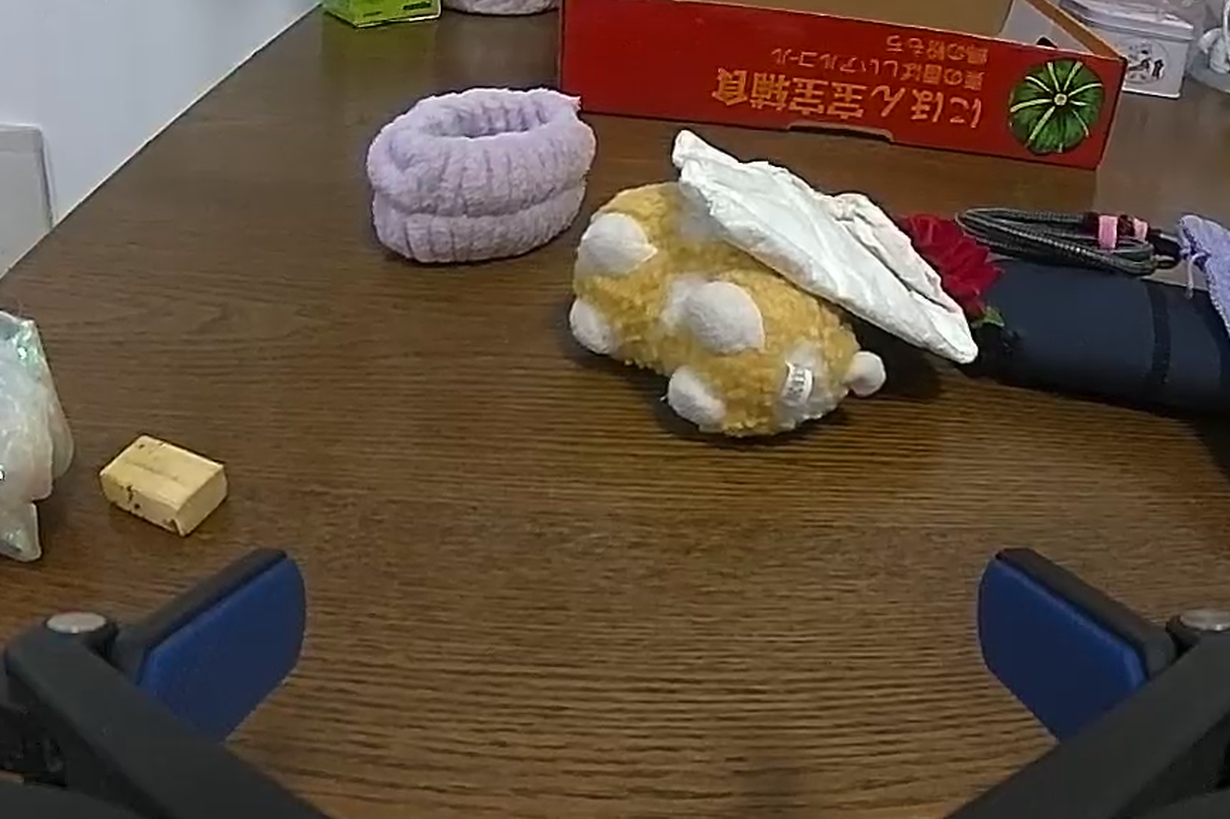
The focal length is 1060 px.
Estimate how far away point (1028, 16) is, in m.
0.724
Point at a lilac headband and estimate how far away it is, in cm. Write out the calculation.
Position in the image: (482, 193)
Endpoints: (366, 176), (587, 176)
Span in pixels = 587 - 366 = 221 px
True span ≈ 8.8 cm
Distance from the camera = focal length × true span / span in pixels = 1060 × 8.8 / 221 = 42.2 cm
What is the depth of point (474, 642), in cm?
24.3
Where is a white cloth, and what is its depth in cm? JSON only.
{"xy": [819, 247], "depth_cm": 31.4}
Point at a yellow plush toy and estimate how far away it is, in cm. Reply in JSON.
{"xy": [720, 332], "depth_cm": 29.8}
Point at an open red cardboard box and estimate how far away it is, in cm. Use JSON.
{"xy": [841, 63], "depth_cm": 56.9}
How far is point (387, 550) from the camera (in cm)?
26.9
